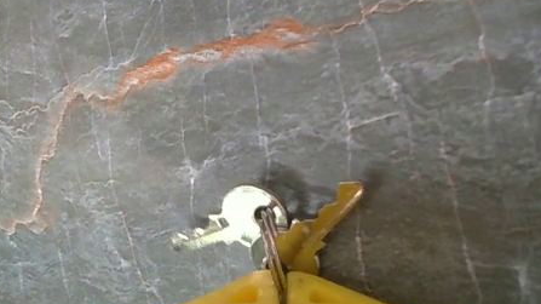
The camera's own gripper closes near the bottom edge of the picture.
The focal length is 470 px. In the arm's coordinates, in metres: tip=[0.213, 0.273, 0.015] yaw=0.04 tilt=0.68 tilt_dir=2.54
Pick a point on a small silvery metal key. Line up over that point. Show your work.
Small silvery metal key: pixel (229, 227)
Going straight down, the gripper lands at: (292, 293)
Gap right in the image ~ -0.015 m
Gap up in the image ~ 0.012 m
Image right, in the arm's axes = (cos(yaw), sin(yaw)) = (cos(0.04), sin(0.04)) = (0.999, 0.040)
Image up, in the arm's axes = (-sin(yaw), cos(yaw)) = (-0.040, 0.999)
Move = gap right * image right + gap up * image up = -0.015 * (0.999, 0.040) + 0.012 * (-0.040, 0.999) = (-0.015, 0.011) m
Goal = tip + move = (0.213, 0.273) + (-0.015, 0.011) = (0.198, 0.284) m
Length of the move = sqrt((-0.015)**2 + 0.011**2) = 0.019 m
Already lined up (within 0.02 m)? 0.019 < 0.02, so yes
